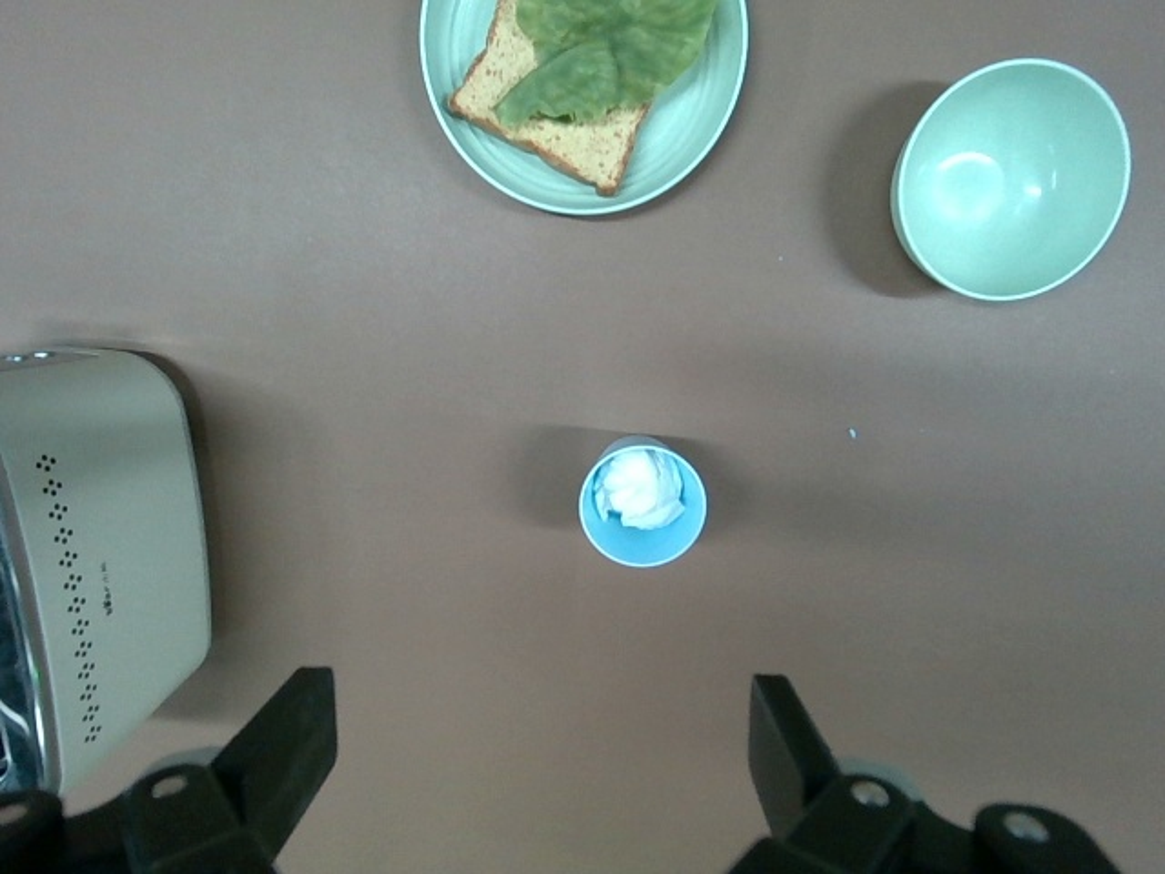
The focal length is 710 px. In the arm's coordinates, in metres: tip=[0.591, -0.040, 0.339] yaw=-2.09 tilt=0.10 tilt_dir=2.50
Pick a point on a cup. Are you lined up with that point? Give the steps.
Cup: pixel (632, 547)
Where the gripper would land: (579, 443)
Gap right in the image ≈ 0.034 m
Gap up in the image ≈ -0.055 m
Image right, in the arm's axes = (cos(yaw), sin(yaw)) = (cos(-2.09), sin(-2.09)) = (-0.496, -0.868)
Image up, in the arm's axes = (-sin(yaw), cos(yaw)) = (0.868, -0.496)
Move = gap right · image right + gap up · image up = 0.034 · (-0.496, -0.868) + (-0.055) · (0.868, -0.496) = (-0.065, -0.002) m
Target = tip + move = (0.591, -0.040) + (-0.065, -0.002) = (0.526, -0.042) m
Length of the move = √((-0.065)² + (-0.002)²) = 0.065 m
Lined up (within 0.02 m)? 0.065 ≥ 0.02, so no
